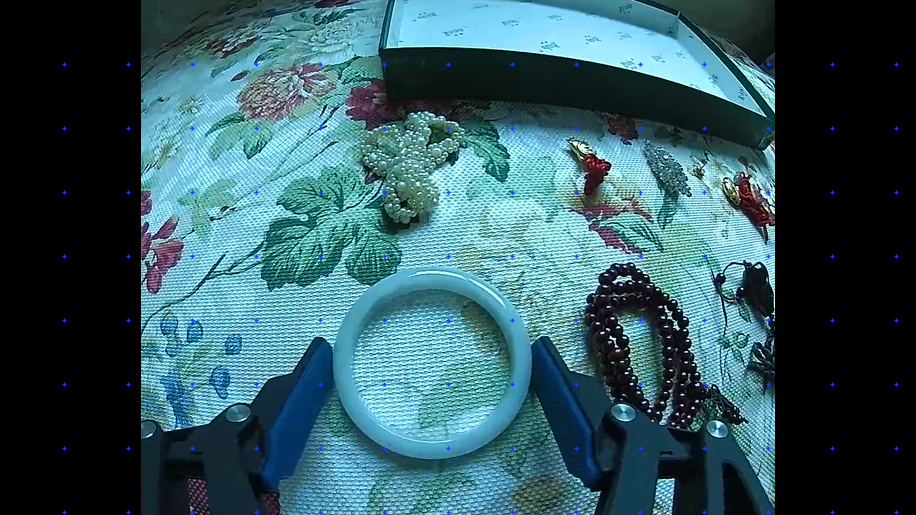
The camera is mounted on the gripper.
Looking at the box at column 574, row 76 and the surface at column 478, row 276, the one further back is the box at column 574, row 76.
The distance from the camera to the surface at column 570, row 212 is 16 centimeters.
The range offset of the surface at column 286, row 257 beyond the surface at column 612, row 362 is 2 centimeters.
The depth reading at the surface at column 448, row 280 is 13 centimeters.
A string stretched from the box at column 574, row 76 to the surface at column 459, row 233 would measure 12 centimeters.
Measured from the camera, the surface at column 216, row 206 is 15 centimeters away.
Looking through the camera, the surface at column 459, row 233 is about 15 centimeters away.
